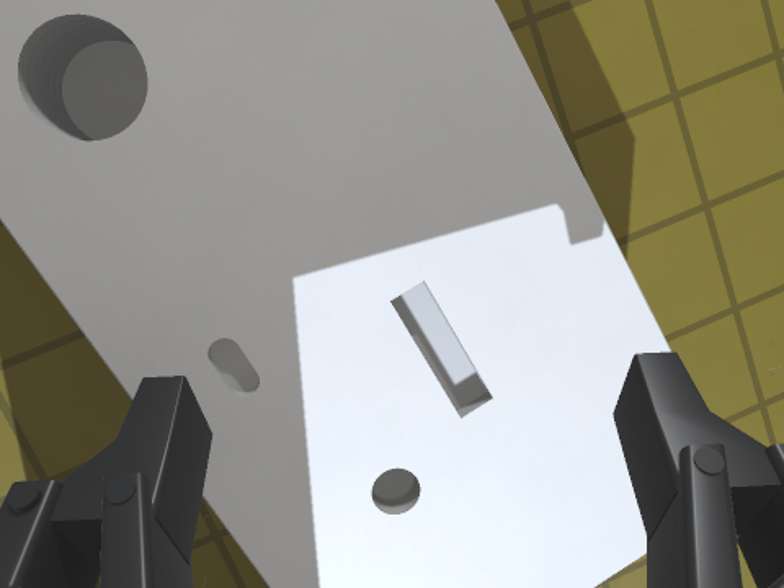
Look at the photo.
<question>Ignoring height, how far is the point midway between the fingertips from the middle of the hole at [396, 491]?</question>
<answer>31 mm</answer>
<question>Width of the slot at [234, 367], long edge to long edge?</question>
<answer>7 mm</answer>
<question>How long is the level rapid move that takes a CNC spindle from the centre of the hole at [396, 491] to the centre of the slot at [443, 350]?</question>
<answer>35 mm</answer>
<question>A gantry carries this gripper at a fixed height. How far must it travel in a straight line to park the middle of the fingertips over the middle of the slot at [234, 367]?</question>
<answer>35 mm</answer>
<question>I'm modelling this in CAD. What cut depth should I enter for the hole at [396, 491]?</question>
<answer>8 mm</answer>
